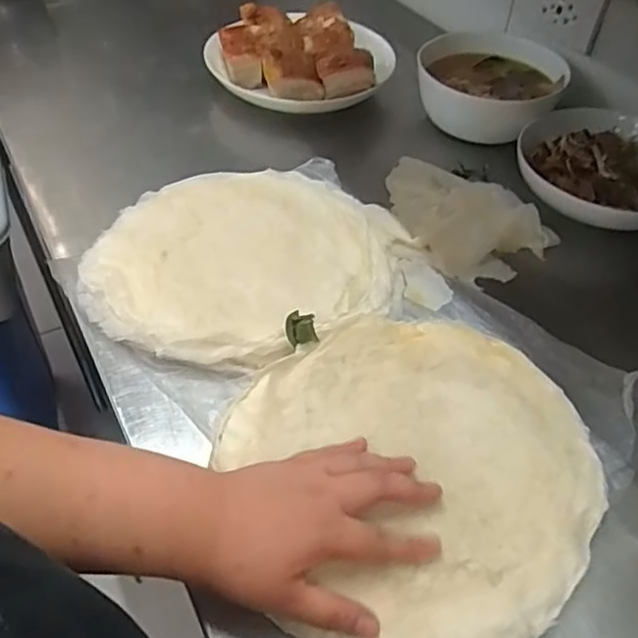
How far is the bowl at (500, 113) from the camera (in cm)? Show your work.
Edge pixels: (418, 78), (570, 78)
Real span ≈ 19.5 cm
Span in the image = 570 - 418 = 152 px
Focal length ≈ 620 px
Depth = focal length · real span / span in the image = 620 · 19.5 / 152 = 79.5 cm
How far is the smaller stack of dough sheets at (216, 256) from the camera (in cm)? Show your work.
Edge pixels: (78, 268), (394, 268)
Real span ≈ 30.7 cm
Span in the image = 394 - 78 = 316 px
Depth = focal length · real span / span in the image = 620 · 30.7 / 316 = 60.2 cm
